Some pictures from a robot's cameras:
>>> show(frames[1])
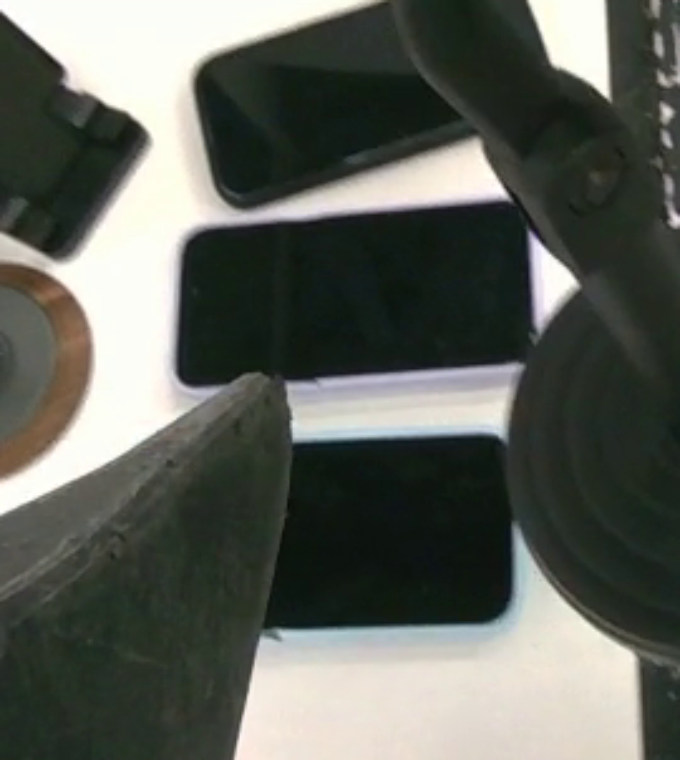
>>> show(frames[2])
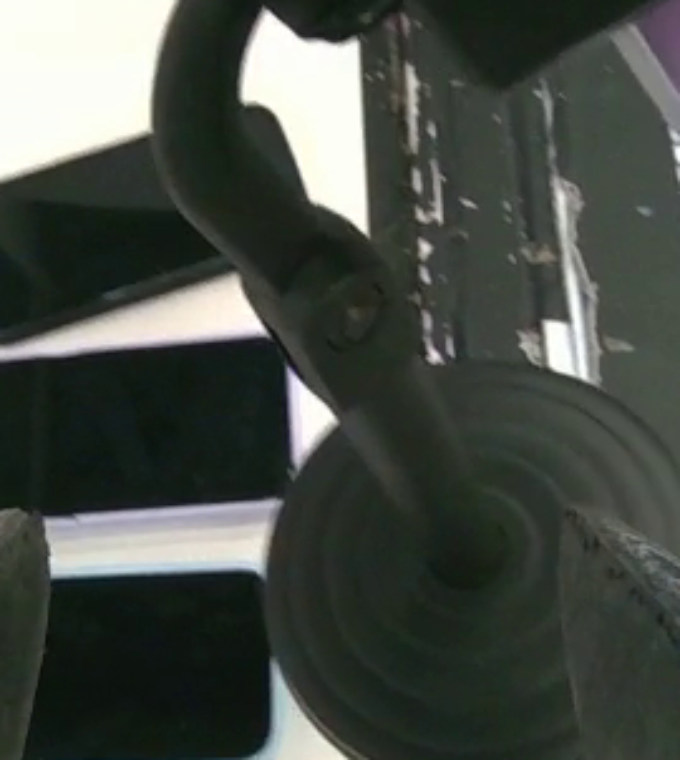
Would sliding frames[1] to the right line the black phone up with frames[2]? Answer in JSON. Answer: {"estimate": "no"}
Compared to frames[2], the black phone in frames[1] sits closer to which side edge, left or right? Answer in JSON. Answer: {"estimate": "right"}
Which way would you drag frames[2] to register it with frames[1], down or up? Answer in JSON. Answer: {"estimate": "up"}
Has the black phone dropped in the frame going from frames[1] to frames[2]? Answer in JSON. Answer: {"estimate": "yes"}
